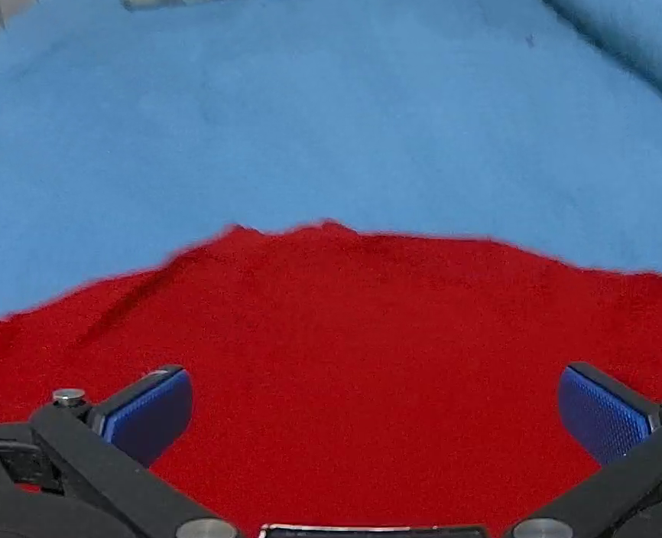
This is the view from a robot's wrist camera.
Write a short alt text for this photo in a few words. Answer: Gripper above red cloth on blue fabric
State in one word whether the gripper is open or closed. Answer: Open
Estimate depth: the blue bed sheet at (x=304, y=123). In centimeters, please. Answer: 61.9cm
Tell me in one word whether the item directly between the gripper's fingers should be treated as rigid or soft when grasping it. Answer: Soft
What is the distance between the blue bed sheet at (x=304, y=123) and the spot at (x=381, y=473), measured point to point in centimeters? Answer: 41.9cm
